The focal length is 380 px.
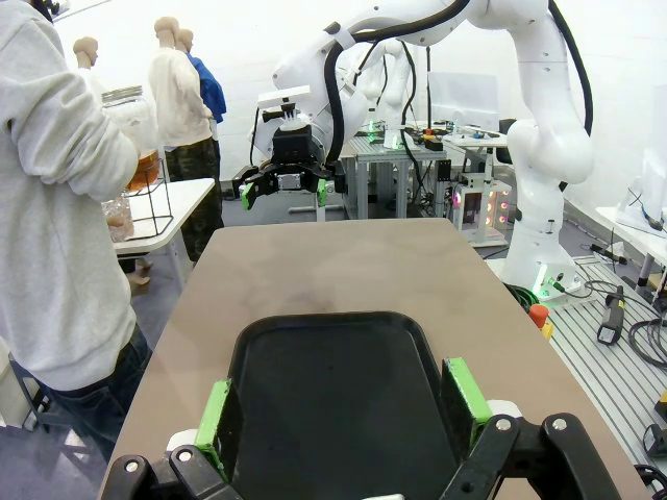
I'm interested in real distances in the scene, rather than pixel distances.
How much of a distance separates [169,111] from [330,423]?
2088mm

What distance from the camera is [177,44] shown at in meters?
2.129

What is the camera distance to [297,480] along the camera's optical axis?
33.9cm

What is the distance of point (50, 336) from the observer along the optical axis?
419mm

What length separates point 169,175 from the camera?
83.18 inches

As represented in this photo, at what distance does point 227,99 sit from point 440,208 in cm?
268.4

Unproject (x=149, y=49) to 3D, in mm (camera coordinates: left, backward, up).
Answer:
(2078, -3226, 2391)

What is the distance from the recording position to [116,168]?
1.407ft

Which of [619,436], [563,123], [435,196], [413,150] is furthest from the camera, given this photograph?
[435,196]

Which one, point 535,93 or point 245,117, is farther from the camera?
point 245,117

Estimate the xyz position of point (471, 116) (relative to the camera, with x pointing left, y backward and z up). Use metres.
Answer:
(-0.870, -2.270, 1.025)

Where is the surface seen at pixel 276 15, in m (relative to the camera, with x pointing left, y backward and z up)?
(0.689, -3.355, 2.725)

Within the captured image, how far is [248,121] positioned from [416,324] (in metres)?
3.930

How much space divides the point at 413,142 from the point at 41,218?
234.4 centimetres

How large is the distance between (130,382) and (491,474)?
63.5cm

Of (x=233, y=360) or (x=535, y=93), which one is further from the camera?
(x=535, y=93)

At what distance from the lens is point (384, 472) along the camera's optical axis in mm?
347

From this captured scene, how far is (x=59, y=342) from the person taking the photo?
42.8cm

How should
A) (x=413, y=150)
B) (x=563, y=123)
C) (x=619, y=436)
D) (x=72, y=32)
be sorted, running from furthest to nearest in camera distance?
1. (x=72, y=32)
2. (x=413, y=150)
3. (x=563, y=123)
4. (x=619, y=436)

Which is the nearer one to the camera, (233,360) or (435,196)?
(233,360)

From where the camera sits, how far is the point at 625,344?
0.664m

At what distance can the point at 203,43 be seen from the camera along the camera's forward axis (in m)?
3.360

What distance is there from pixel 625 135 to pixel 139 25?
4.858 metres
